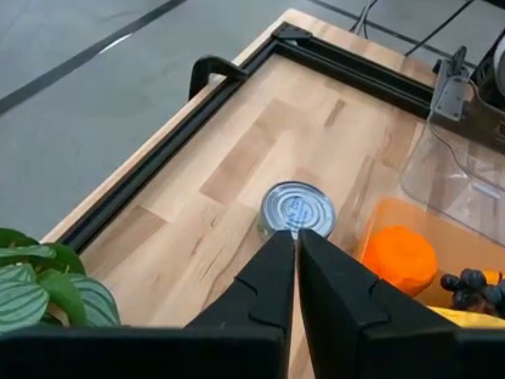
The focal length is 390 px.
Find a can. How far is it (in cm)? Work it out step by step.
Position in the image: (296, 207)
Endpoints: (261, 210), (334, 210)
Size in pixels = 334 − 261 = 73 px
Real size ≈ 8.2 cm
Distance from the camera = focal length × real size / size in pixels = 390 × 8.2 / 73 = 43.8 cm
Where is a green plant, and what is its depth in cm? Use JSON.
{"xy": [18, 279], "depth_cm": 25.0}
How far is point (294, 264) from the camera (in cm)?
8.4
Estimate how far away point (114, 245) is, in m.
0.398
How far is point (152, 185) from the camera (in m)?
0.456
